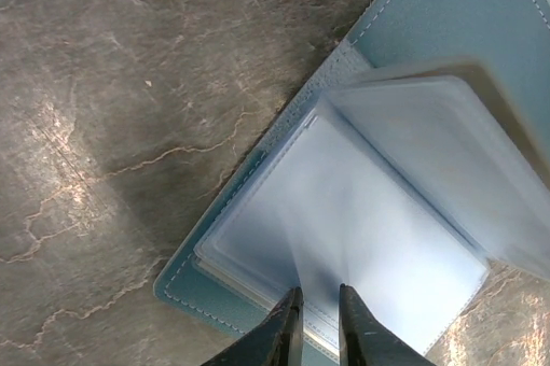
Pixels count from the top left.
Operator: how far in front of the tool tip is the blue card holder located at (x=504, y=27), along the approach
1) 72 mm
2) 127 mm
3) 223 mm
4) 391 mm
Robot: 1
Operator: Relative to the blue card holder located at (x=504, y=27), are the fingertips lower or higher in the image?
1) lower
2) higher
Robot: 1
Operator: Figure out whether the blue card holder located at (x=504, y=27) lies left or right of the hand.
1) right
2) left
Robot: 1
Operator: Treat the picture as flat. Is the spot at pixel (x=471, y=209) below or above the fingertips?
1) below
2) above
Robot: 2
